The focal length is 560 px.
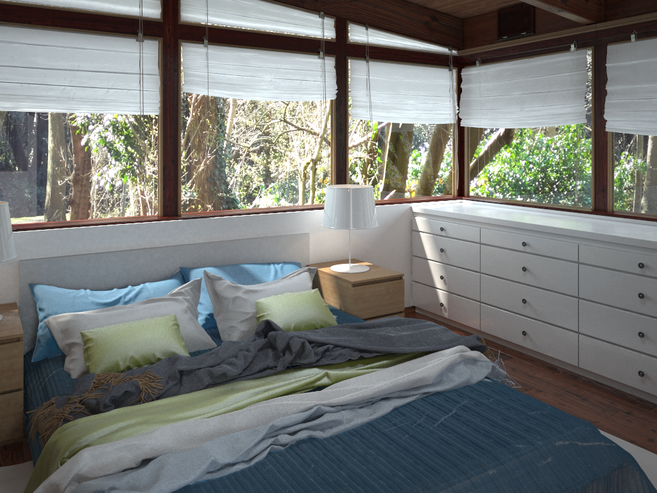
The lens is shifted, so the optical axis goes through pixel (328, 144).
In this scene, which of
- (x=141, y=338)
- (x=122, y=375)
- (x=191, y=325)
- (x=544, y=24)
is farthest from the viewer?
(x=544, y=24)

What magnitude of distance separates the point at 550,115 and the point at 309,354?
2743 mm

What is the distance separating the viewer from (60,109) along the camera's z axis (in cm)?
336

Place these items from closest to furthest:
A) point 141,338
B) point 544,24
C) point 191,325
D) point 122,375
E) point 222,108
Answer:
point 122,375
point 141,338
point 191,325
point 222,108
point 544,24

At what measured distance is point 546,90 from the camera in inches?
169

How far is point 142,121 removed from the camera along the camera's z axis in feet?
12.0

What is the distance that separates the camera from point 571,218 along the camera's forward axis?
154 inches

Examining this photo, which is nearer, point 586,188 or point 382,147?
point 586,188

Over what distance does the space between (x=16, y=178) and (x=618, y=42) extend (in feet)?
13.1

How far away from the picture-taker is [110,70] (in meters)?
3.52

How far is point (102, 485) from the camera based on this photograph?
163 centimetres

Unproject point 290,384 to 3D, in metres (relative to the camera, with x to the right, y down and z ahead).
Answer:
(-0.16, 1.01, 2.36)

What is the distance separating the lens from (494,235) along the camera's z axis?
3.91 meters

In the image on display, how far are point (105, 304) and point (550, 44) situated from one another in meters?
3.58

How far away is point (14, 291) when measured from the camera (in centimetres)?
315

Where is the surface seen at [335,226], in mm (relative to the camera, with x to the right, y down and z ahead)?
(46, 558, 3809)

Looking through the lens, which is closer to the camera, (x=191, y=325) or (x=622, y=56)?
(x=191, y=325)

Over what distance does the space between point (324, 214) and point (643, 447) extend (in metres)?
2.18

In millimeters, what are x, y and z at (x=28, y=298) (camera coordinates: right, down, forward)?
(-1689, 863, 3153)

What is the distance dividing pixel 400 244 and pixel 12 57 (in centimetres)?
309

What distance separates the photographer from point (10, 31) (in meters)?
3.24

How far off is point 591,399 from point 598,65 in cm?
223

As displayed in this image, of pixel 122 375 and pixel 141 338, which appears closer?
pixel 122 375
